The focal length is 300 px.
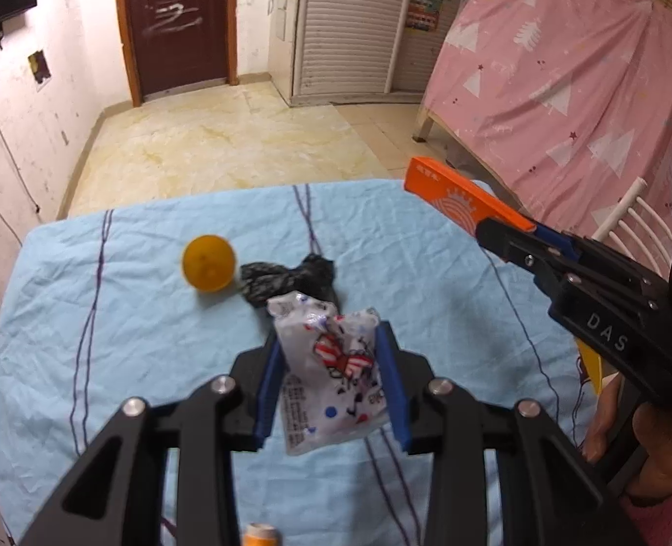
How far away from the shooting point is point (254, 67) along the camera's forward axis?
6.671ft

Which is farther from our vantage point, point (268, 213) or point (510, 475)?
point (268, 213)

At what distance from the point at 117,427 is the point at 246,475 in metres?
0.133

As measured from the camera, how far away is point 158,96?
184.7cm

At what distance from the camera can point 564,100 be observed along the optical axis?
0.868 metres

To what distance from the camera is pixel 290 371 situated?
0.336 feet

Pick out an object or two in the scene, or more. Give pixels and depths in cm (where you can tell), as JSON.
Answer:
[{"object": "crumpled black plastic bag", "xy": [287, 277], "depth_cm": 20.0}, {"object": "orange ball", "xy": [208, 263], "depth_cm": 20.5}, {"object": "wrinkled light blue cloth", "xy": [130, 341], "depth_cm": 18.6}, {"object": "pink patterned sheet", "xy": [571, 72]}, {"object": "crinkly white snack wrapper", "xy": [331, 381], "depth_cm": 9.9}]

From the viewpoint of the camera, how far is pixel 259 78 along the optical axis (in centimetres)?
209.7

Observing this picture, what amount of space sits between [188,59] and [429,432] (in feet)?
8.714

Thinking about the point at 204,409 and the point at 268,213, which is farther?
the point at 268,213

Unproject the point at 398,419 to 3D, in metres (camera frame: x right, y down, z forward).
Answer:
(0.017, 0.040, 0.073)

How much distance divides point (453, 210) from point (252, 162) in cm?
150.9

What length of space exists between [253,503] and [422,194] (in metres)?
0.230

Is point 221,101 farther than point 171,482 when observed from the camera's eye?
Yes

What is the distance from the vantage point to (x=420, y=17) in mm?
1550

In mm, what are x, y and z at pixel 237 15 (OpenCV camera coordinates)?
(-739, -1923, 1558)

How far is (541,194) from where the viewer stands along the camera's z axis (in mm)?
1107

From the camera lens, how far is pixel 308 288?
0.667 ft
